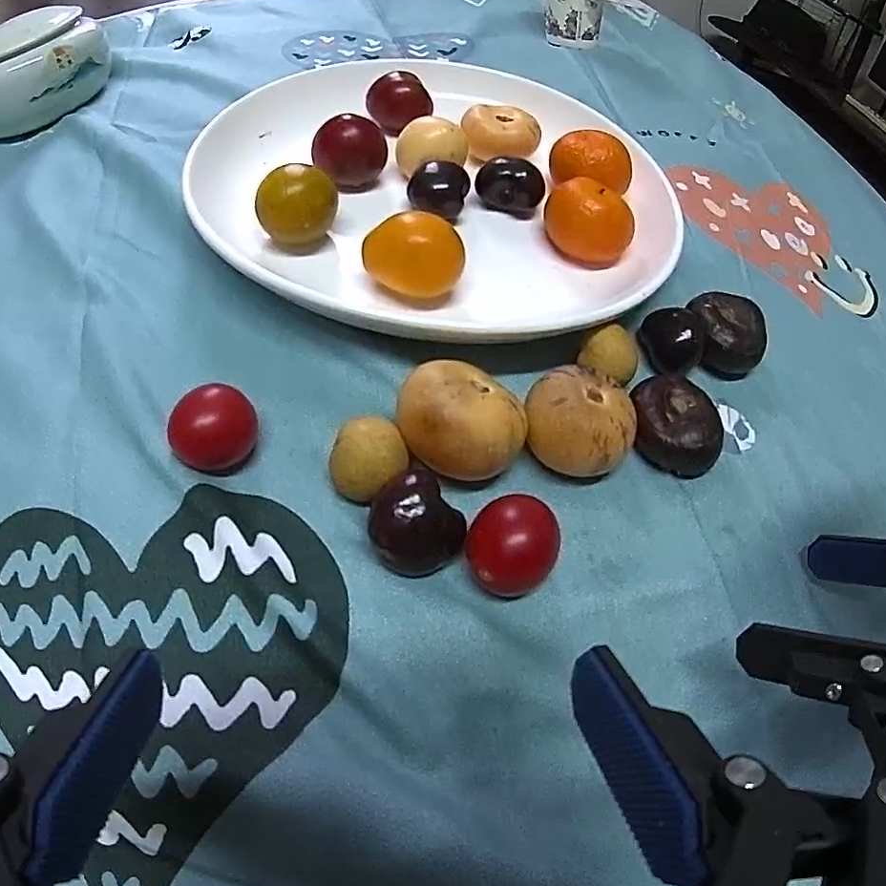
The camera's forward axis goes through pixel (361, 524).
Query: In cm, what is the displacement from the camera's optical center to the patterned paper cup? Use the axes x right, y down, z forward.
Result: (20.8, -45.2, 38.8)
